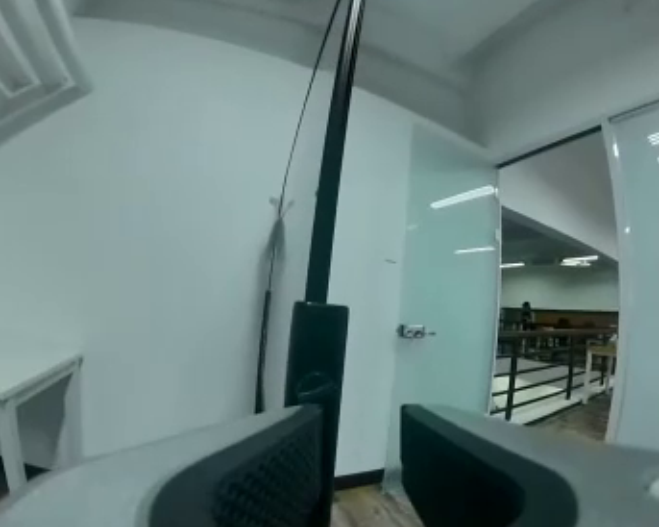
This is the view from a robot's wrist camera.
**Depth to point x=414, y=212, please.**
Approx. 1.74 meters

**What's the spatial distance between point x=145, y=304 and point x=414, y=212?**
Approx. 1.56 meters

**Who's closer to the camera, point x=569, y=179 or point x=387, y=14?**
Point x=387, y=14

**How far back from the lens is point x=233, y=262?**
Approx. 1.41 meters

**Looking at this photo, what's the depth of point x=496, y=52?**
Approx. 2.09 meters

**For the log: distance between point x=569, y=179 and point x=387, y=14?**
Approx. 2.35 meters

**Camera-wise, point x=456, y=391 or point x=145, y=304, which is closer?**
Point x=145, y=304

